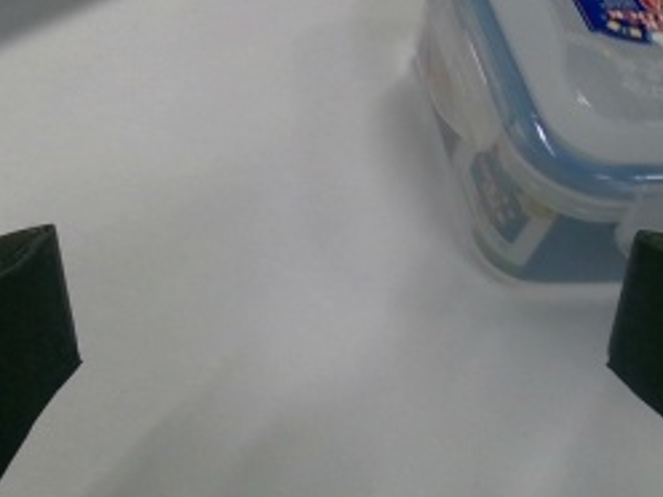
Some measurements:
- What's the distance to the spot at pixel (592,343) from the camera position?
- 0.157 meters.
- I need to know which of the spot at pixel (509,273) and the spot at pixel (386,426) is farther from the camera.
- The spot at pixel (509,273).
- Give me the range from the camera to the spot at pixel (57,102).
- 0.184 meters.
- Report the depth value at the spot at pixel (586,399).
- 0.147 meters.
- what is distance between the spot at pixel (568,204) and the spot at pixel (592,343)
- 0.047 meters.
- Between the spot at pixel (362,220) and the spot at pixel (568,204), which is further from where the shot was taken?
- The spot at pixel (362,220).
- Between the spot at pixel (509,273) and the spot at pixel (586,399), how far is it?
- 0.039 meters.
